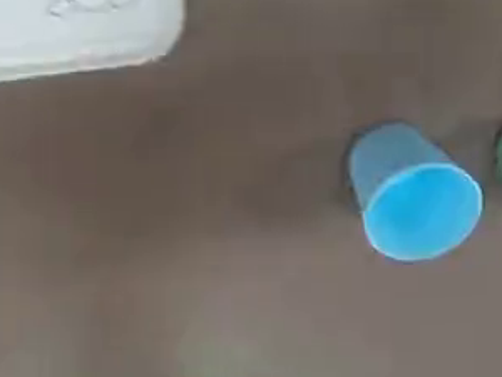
Prompt: In a left-to-right mirrored copy of this picture, which half holds the sky blue cup at (420, 201): right or left?
Response: left

Prompt: Would you need to add to the sky blue cup at (420, 201)'s x-coordinate to reach the centre's x?
Response: no

